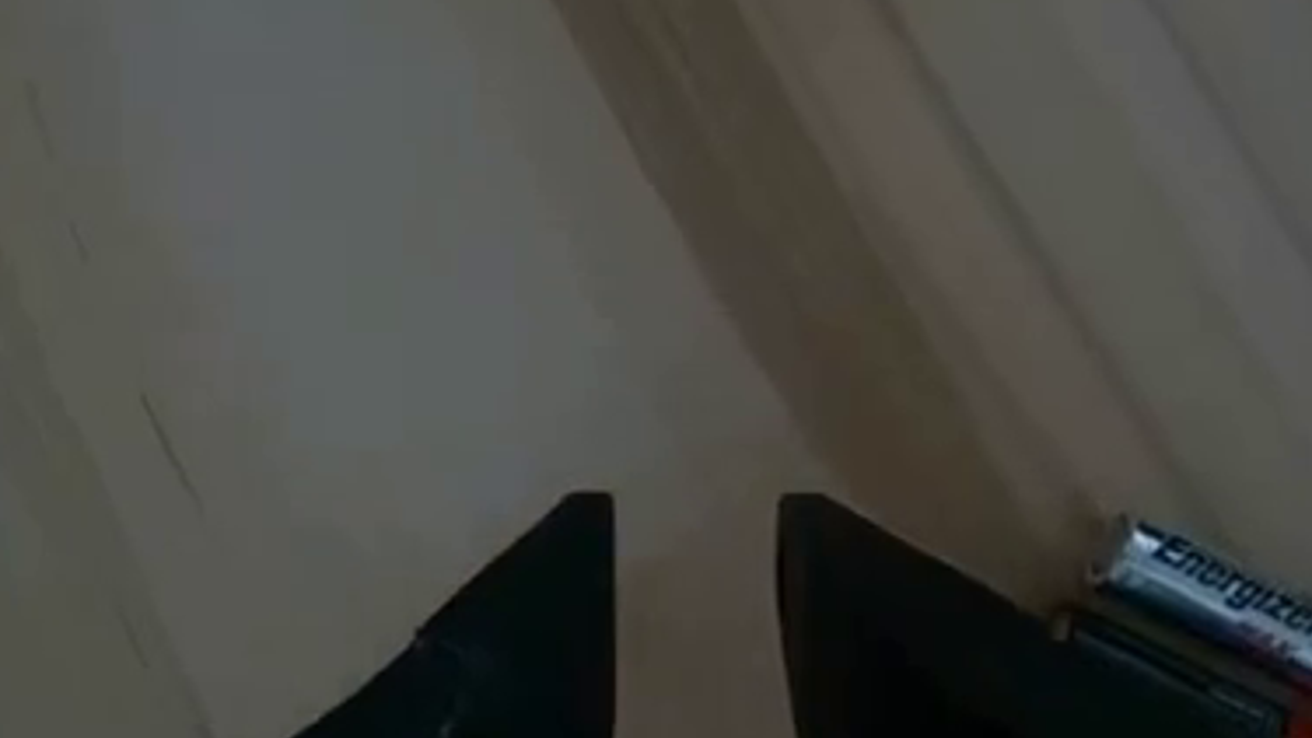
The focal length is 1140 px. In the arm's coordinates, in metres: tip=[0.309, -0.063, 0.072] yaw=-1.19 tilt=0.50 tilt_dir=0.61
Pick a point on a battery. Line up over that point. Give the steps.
Battery: pixel (1264, 617)
Going straight down, the gripper lands at: (705, 528)
Offset right in the image ≈ 0.082 m
Offset up in the image ≈ -0.012 m
Image right, in the arm's axes = (cos(yaw), sin(yaw)) = (cos(-1.19), sin(-1.19)) = (0.372, -0.928)
Image up, in the arm's axes = (-sin(yaw), cos(yaw)) = (0.928, 0.372)
Move = offset right × image right + offset up × image up = 0.082 × (0.372, -0.928) + (-0.012) × (0.928, 0.372) = (0.019, -0.081) m
New position = tip + move = (0.309, -0.063) + (0.019, -0.081) = (0.328, -0.144) m
Length of the move = √(0.019² + (-0.081)²) = 0.083 m
Lined up to begin with (within 0.02 m)? 0.083 ≥ 0.02, so no
